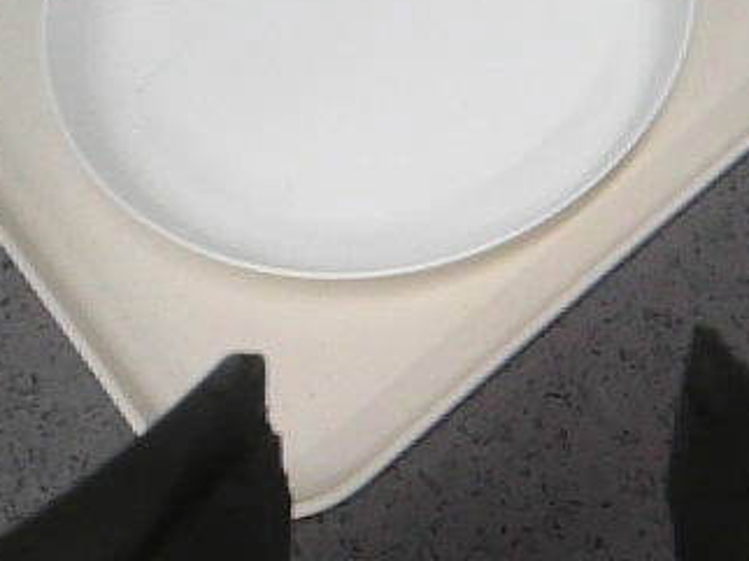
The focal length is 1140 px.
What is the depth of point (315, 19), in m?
0.338
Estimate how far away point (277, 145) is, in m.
0.319
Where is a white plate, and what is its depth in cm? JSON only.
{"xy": [371, 3], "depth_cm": 33.9}
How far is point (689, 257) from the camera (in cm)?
29.6
